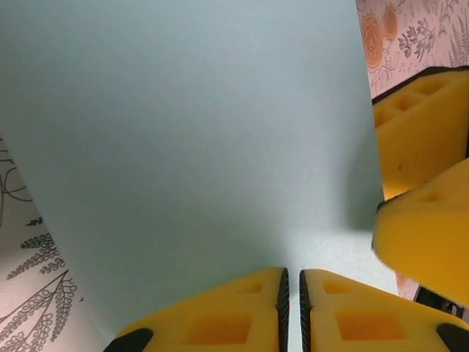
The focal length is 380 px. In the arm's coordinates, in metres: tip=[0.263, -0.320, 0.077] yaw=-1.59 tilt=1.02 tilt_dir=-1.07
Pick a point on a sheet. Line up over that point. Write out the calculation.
Sheet: at (186, 76)
Where the gripper would land: (145, 246)
Gap right in the image ≈ -0.024 m (measured in the arm's xy plane; from this camera angle, the point appears right of the landing spot)
Gap up in the image ≈ 0.049 m
Image right, in the arm's axes = (cos(yaw), sin(yaw)) = (cos(-1.59), sin(-1.59)) = (-0.019, -1.000)
Image up, in the arm's axes = (-sin(yaw), cos(yaw)) = (1.000, -0.019)
Move = gap right · image right + gap up · image up = -0.024 · (-0.019, -1.000) + 0.049 · (1.000, -0.019) = (0.049, 0.023) m
Target = tip + move = (0.263, -0.320) + (0.049, 0.023) = (0.312, -0.297) m
Length of the move = √(0.049² + 0.023²) = 0.054 m
Lined up before moving (within 0.02 m)? 0.054 ≥ 0.02, so no
